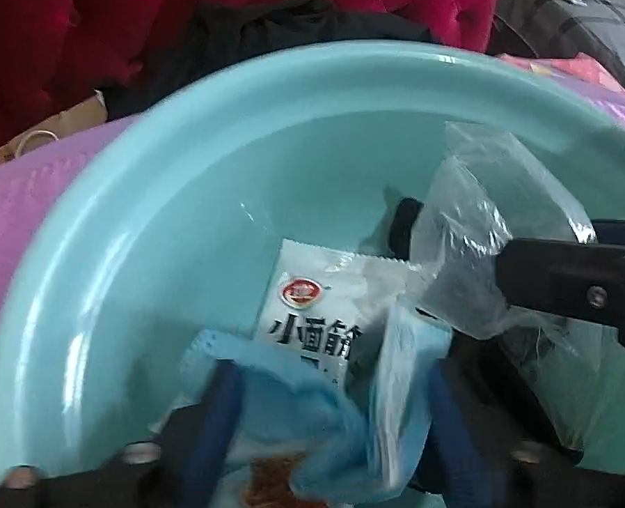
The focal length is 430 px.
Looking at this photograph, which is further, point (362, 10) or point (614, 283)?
point (362, 10)

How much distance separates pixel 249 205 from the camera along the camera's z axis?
7.06 inches

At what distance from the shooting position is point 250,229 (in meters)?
0.183

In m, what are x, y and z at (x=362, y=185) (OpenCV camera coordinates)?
(0.023, -0.032, 0.198)

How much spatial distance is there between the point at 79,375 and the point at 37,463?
0.110ft

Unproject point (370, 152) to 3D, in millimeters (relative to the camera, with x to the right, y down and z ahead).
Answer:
(26, -46, 190)

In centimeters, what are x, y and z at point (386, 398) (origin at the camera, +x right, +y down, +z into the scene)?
(2.1, 4.0, 11.4)

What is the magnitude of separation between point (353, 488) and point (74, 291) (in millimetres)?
105

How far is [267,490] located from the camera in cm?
13.2

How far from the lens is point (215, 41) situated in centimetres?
55.8

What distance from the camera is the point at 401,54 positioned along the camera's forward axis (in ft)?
0.558

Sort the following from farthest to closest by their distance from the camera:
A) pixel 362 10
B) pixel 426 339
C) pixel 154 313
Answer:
pixel 362 10
pixel 154 313
pixel 426 339

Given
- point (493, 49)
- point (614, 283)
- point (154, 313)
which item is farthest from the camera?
point (493, 49)

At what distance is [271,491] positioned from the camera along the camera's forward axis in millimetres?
132

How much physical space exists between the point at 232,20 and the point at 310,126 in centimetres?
49.3

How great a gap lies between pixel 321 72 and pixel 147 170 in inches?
3.23

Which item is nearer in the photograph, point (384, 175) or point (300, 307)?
point (300, 307)

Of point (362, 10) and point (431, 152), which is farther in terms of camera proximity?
point (362, 10)

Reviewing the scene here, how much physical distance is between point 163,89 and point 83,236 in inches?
22.57

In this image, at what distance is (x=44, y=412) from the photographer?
3.84 inches

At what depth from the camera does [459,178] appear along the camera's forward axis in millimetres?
132

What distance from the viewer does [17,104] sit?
0.672m

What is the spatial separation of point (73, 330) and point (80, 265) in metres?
0.021
